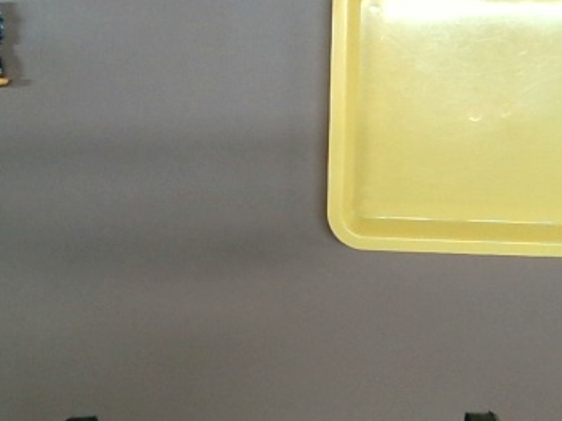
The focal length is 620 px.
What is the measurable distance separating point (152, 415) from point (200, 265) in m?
0.188

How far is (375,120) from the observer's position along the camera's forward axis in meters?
0.582

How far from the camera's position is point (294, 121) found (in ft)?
1.936

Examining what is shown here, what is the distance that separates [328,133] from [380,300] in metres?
0.180

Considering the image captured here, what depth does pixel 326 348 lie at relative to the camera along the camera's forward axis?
2.130 feet

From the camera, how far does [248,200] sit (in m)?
0.616

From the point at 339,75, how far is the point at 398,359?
0.301m

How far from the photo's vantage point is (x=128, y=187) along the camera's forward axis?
0.628 m

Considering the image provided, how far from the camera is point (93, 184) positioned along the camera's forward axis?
2.070ft

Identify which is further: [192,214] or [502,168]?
[192,214]

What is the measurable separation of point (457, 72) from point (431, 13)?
0.059m

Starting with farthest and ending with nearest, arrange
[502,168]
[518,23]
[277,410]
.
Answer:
[277,410], [502,168], [518,23]

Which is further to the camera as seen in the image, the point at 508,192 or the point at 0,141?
the point at 0,141

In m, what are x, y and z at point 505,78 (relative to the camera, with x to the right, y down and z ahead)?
(0.208, -0.122, 0.557)

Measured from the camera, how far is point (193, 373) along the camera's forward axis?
67.5cm

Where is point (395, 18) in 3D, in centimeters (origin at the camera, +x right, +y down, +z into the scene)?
(10.4, -17.6, 55.4)

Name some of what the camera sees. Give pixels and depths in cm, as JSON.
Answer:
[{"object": "yellow tray", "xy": [347, 104], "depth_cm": 56.7}]

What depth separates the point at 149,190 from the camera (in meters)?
0.626
